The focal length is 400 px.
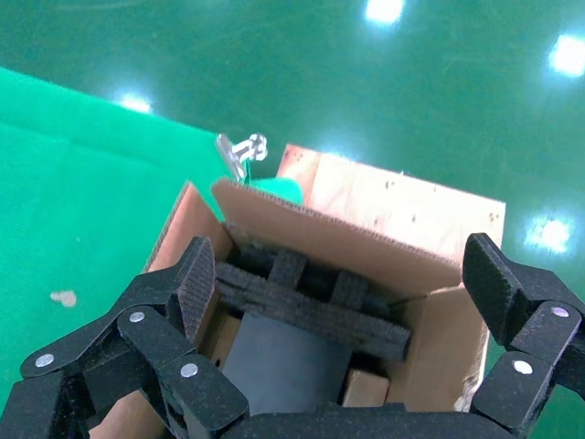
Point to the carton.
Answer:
[335, 240]

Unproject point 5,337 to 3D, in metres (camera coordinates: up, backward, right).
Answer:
(-0.137, -0.477, -0.333)

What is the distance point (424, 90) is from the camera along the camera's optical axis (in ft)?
1.782

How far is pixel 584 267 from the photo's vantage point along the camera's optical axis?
490 mm

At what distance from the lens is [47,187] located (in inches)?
20.26

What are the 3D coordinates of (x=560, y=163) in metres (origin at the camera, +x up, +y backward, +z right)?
(0.076, -0.519, 0.364)

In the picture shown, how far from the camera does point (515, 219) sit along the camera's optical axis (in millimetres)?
503

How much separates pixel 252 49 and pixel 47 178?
317mm

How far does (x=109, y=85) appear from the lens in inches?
21.84

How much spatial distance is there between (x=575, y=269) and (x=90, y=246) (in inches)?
24.04

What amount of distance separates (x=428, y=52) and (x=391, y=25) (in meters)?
0.066

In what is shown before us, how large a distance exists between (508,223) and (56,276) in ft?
1.862

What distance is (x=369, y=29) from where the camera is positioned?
56.4 centimetres

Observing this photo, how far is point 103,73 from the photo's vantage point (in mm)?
558

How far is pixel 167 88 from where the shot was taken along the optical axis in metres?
0.553
